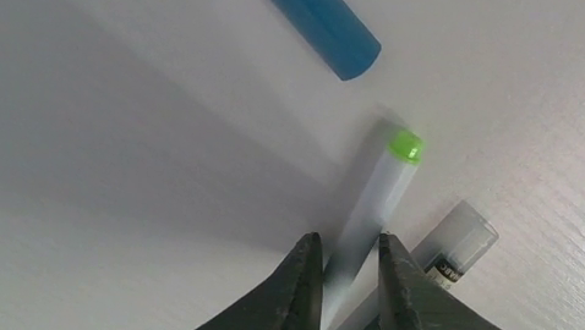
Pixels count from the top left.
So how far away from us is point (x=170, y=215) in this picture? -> 14.8 cm
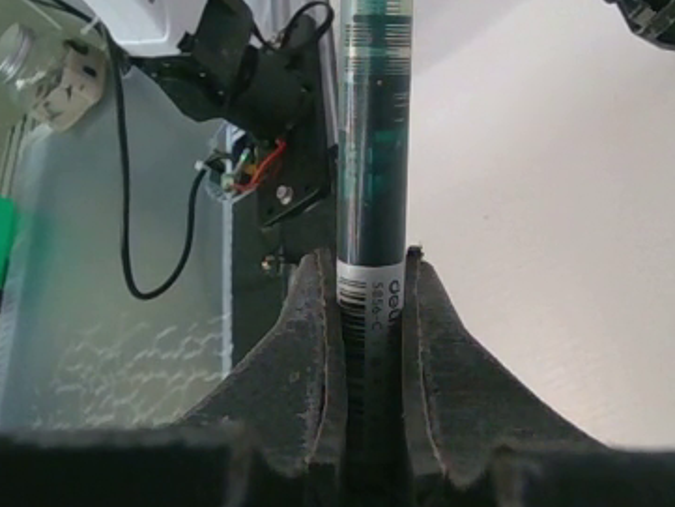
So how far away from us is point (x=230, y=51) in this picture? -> 57.4 cm
